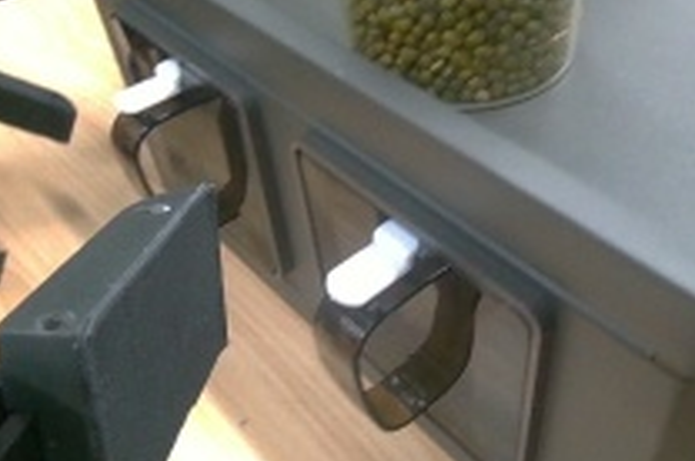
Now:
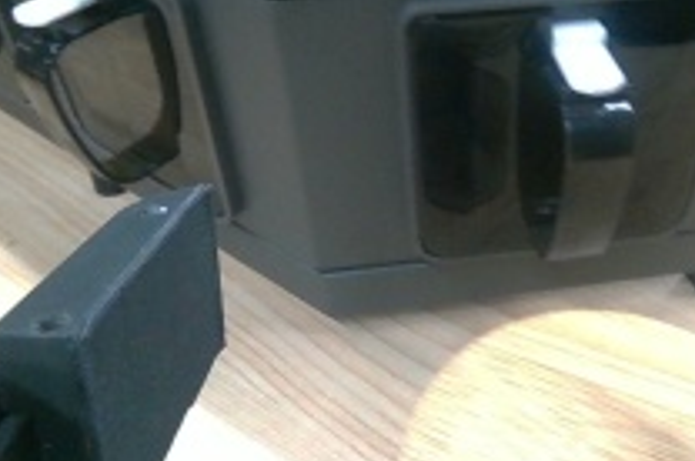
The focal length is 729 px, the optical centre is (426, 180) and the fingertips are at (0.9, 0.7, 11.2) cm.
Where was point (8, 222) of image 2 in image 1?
[241, 396]
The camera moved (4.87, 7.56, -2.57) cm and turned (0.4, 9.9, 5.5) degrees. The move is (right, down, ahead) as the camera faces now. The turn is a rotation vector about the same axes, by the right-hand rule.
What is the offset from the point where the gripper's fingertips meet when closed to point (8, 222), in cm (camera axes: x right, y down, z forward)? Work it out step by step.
In image 1: (241, 396)
Lens distortion: small
Corrected for the turn = (241, 396) rotated by (-0.4, -9.9, -5.5) degrees = (123, 439)
Parallax in y = 439 - 222 = 217 px
Pixels from centre = 439 - 180 = 259 px
Depth = (focal length * move down - pixels from centre * move ahead) / parallax = (729 * 7.56 - 259 * (-2.57)) / 217 = (5511.24 - (-665.63)) / 217 = 6176.87 / 217 = 28.5 cm
Right of the camera ~ -16.5 cm
Down from the camera ~ 1.7 cm
Offset = (right, down, depth) - fingertips = (-16.5, 1.7, 28.5) - (0.9, 0.7, 11.2) = (-17.4, 1.0, 17.3) cm
If I closed now, would that point be between the fingertips? no
